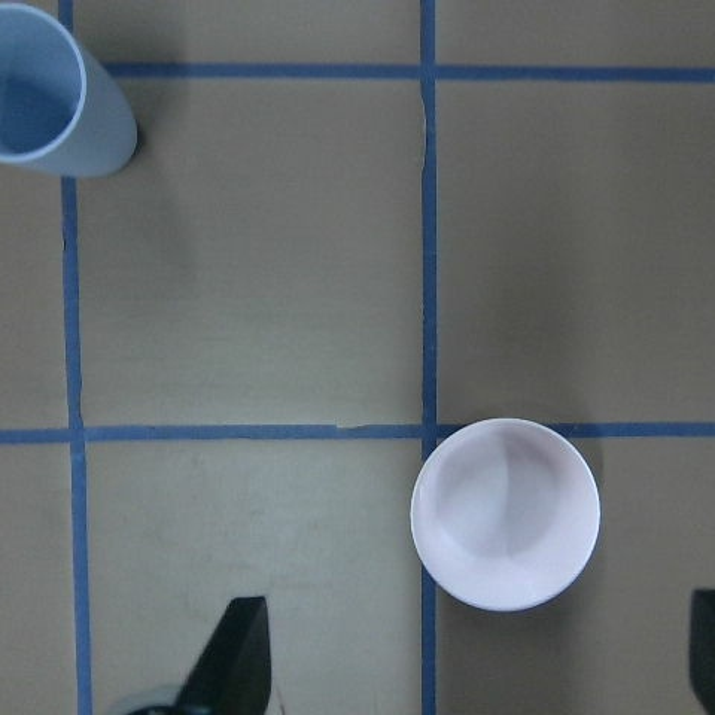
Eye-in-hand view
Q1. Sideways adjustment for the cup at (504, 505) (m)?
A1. Right 0.04 metres

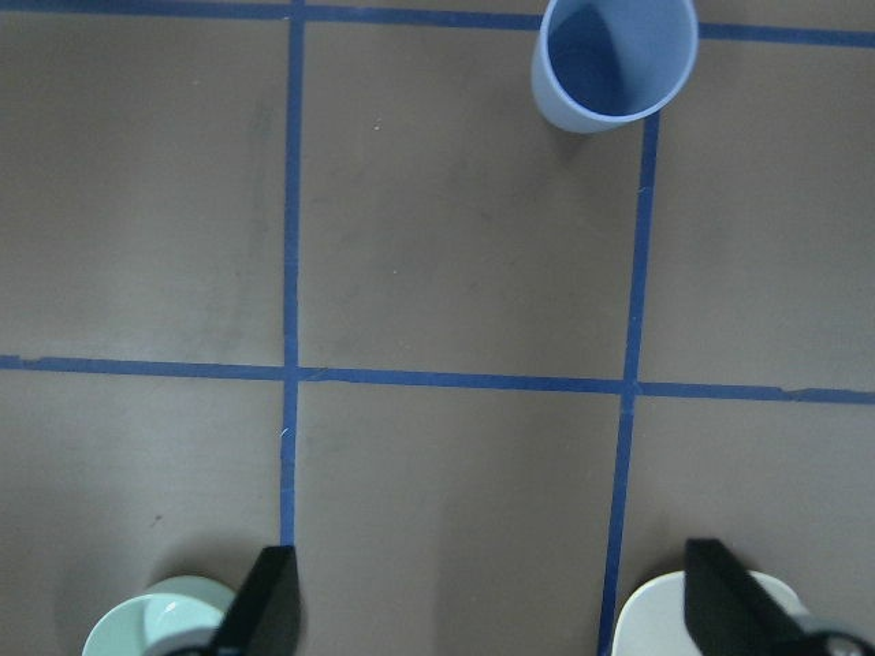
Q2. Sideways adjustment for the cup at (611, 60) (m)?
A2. Right 0.09 metres

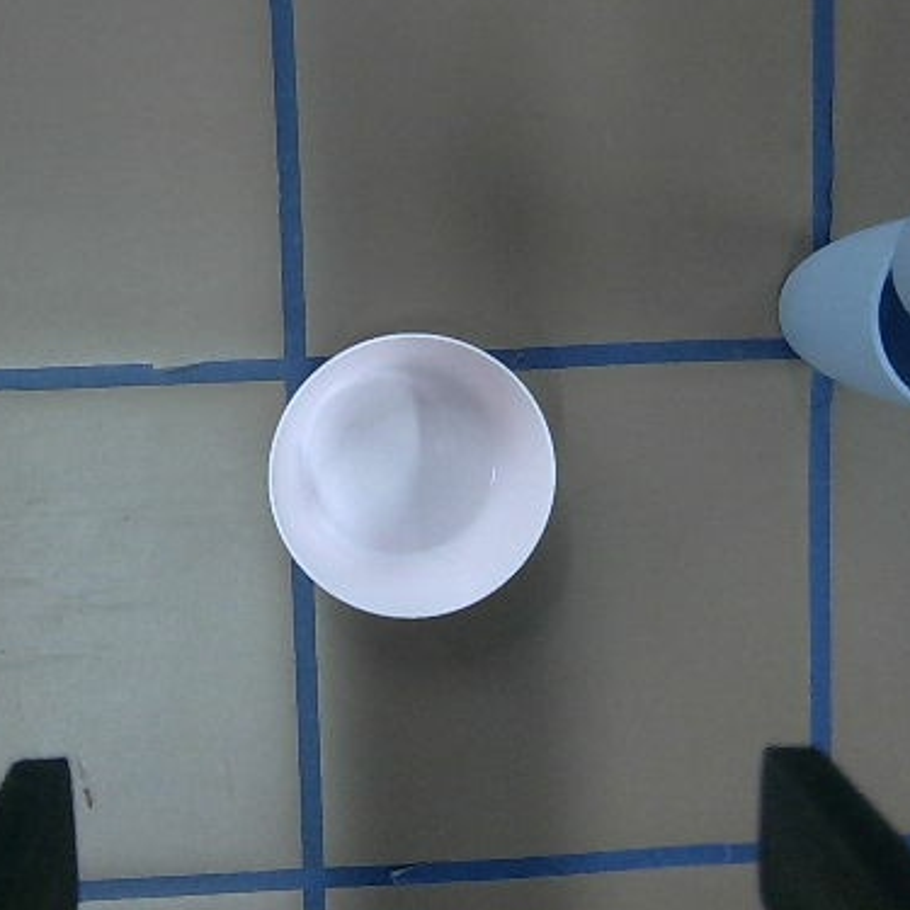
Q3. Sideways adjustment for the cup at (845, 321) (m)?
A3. Right 0.19 metres

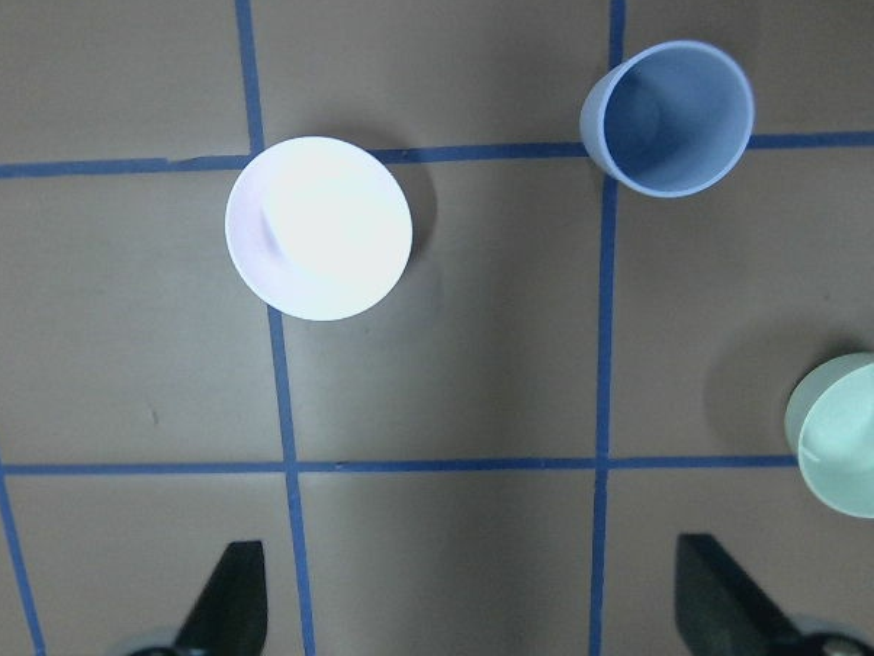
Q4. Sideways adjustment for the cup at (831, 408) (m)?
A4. Right 0.29 metres

